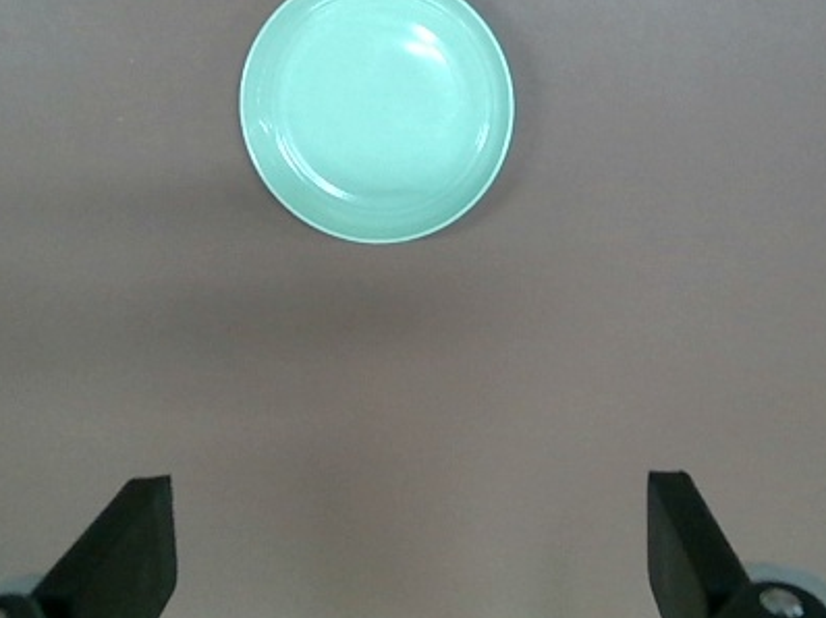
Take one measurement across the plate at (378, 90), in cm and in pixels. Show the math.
Actual size ≈ 19.9 cm
Edge pixels: (239, 105), (513, 105)
Size in pixels = 513 - 239 = 274 px
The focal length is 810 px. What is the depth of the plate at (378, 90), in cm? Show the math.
Distance from the camera = focal length × actual size / size in pixels = 810 × 19.9 / 274 = 58.8 cm
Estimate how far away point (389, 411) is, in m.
0.645
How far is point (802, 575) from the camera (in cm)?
65.9
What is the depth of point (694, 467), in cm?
64.5
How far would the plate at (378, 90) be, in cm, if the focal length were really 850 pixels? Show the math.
Distance from the camera = focal length × actual size / size in pixels = 850 × 19.9 / 274 = 61.7 cm
